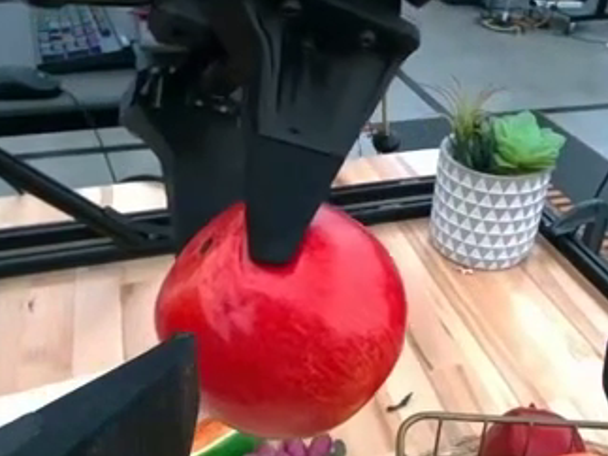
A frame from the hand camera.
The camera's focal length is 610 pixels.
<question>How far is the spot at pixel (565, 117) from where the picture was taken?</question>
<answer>318.3 centimetres</answer>
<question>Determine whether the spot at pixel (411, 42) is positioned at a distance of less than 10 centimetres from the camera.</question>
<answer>no</answer>
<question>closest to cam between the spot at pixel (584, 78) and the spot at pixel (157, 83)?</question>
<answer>the spot at pixel (157, 83)</answer>
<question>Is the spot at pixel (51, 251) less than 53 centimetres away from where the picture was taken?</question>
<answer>no</answer>
